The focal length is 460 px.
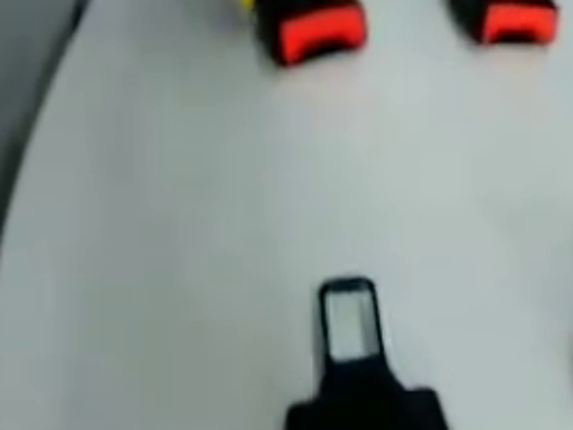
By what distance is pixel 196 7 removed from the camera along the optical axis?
31.0 centimetres

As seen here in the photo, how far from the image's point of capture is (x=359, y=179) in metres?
0.198

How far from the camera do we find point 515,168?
0.190 meters

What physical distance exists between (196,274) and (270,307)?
0.035 metres

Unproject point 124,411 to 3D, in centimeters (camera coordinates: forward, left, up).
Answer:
(15.7, 6.4, -7.2)

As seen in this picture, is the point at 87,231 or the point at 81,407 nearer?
the point at 81,407

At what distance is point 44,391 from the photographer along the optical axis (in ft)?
0.545

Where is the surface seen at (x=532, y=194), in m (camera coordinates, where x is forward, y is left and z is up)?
(0.181, -0.106, 0.012)

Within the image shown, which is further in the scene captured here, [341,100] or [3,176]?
[3,176]

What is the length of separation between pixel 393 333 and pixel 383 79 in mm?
138

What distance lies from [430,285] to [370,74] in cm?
12.5

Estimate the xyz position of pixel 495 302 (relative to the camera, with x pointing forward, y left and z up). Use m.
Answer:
(0.157, -0.078, -0.031)

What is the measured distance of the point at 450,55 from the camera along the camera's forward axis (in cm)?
23.9

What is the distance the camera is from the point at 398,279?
16.9 cm

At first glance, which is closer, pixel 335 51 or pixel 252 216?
pixel 252 216

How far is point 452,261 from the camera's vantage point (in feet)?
0.555

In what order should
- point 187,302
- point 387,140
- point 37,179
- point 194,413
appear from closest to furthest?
point 194,413, point 187,302, point 387,140, point 37,179

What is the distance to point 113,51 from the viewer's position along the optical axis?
0.298 metres

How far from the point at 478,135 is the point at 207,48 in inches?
6.70

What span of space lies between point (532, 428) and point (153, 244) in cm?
17.0

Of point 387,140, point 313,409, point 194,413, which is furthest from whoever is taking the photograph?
point 387,140

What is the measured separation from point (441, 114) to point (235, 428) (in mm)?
170

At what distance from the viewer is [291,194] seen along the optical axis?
199 mm
